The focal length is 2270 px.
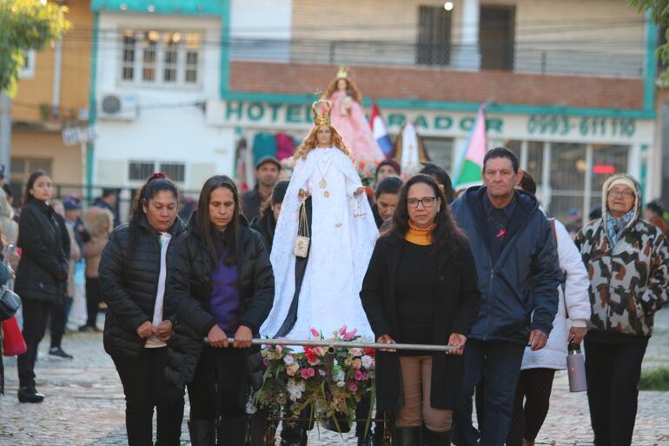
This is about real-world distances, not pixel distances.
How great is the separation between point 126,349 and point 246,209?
33.4 ft

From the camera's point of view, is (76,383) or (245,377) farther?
(76,383)

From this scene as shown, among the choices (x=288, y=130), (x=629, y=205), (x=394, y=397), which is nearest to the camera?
(x=394, y=397)

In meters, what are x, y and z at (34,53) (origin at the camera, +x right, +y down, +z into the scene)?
(-7.96, -4.49, 60.22)

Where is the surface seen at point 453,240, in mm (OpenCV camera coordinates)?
(674, 99, 12907)

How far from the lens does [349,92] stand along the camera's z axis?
96.7 feet

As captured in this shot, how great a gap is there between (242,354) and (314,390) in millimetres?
1076

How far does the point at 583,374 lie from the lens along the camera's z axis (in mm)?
14974

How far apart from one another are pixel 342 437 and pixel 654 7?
416 centimetres

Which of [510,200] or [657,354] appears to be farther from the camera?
[657,354]

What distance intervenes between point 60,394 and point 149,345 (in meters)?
8.03

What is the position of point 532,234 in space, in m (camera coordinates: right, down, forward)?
(1.22, 0.07, 14.01)

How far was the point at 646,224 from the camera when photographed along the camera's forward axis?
53.6ft

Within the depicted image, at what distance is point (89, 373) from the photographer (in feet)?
82.1

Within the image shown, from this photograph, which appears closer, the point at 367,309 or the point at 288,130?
the point at 367,309

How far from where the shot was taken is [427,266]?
1285cm

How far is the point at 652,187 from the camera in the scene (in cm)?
6184

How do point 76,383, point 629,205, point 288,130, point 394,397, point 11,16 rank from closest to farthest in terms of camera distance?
point 394,397
point 629,205
point 76,383
point 11,16
point 288,130

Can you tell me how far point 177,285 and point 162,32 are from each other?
152ft

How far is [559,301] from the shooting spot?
14772mm

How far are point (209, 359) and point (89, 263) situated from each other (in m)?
20.9

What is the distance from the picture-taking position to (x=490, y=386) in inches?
546

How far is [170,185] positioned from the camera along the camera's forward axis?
45.6ft
